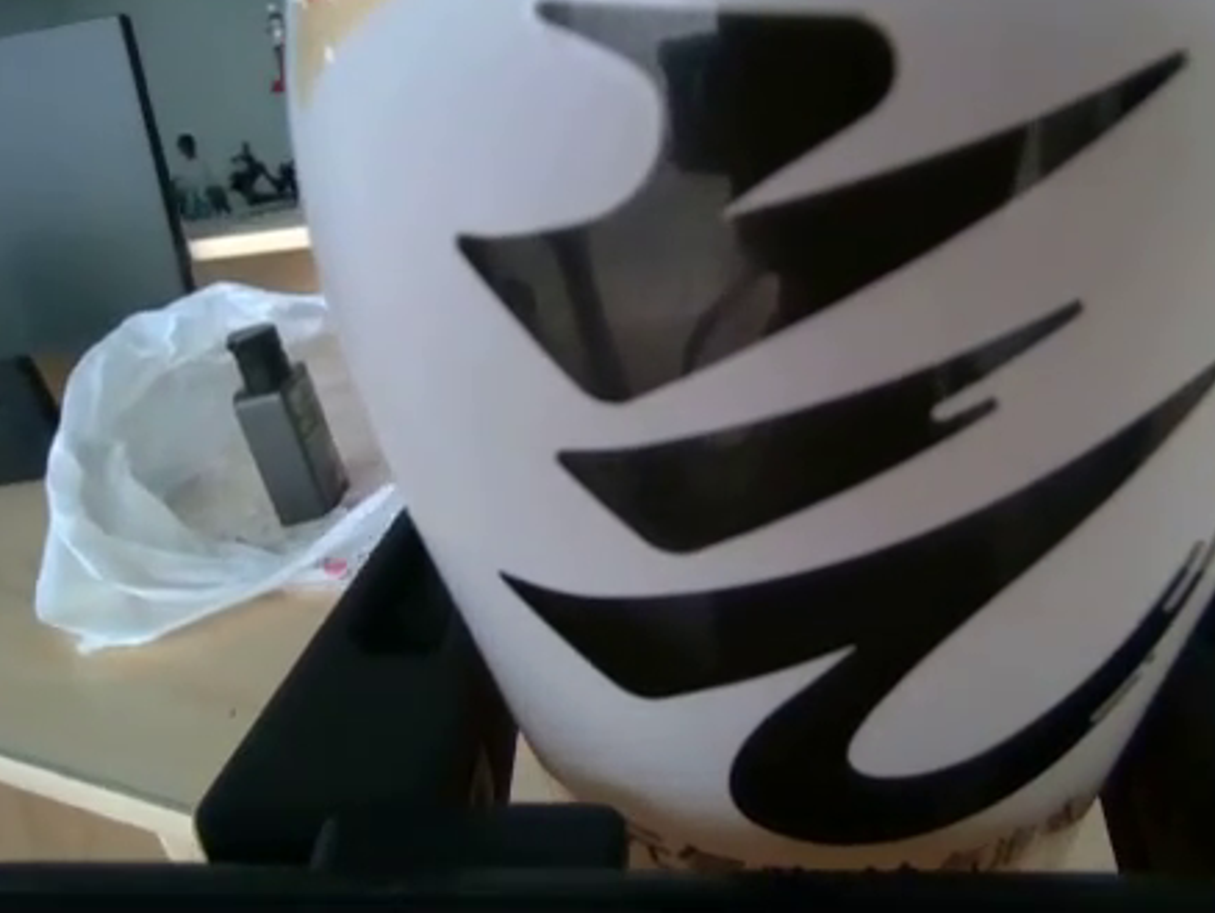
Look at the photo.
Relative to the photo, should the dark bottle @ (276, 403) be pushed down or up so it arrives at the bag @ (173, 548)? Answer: down
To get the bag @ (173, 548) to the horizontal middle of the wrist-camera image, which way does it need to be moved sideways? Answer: right
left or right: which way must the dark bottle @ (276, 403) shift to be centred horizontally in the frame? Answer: right
